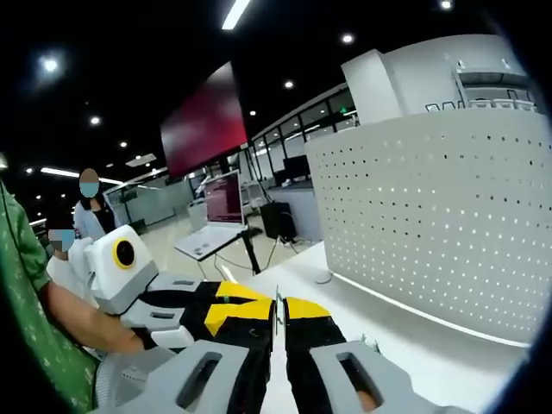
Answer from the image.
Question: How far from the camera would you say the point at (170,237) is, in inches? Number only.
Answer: 172.3

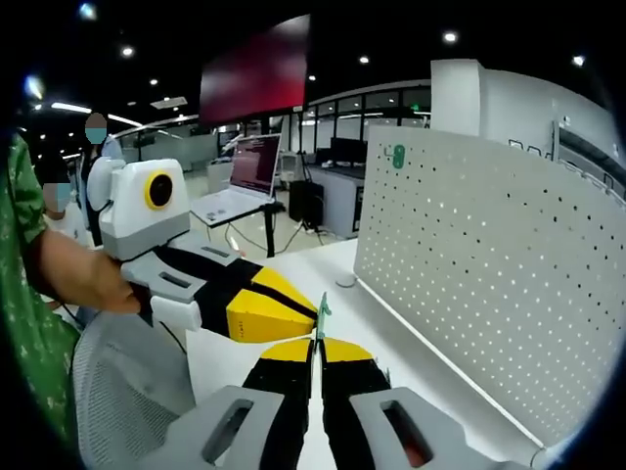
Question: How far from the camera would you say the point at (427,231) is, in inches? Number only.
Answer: 12.2

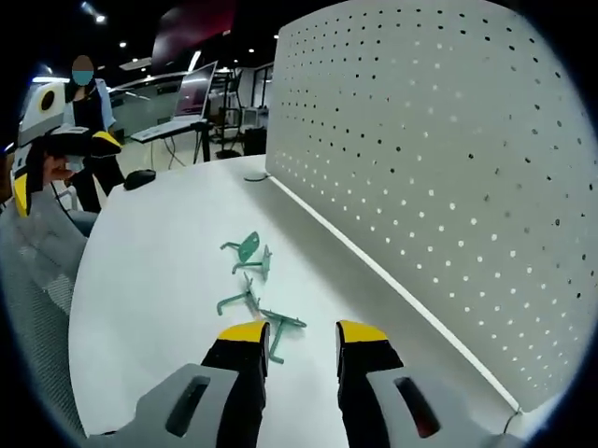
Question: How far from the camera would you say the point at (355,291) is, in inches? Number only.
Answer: 8.4

